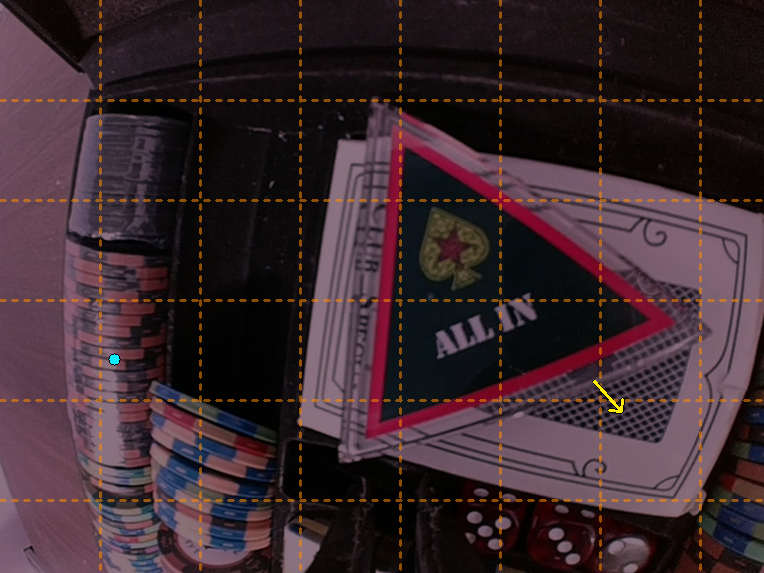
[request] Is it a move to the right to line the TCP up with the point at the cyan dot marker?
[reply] no
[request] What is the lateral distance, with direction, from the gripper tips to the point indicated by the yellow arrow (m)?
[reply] Around 0.040 meters to the right.
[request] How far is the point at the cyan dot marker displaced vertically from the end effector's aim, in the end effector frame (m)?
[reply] I'd say 0.029 meters up.
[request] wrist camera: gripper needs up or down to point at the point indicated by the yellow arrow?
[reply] Head up to aim at the point indicated by the yellow arrow.
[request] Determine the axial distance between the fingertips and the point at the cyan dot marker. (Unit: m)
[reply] About 0.016 meters, forward only.
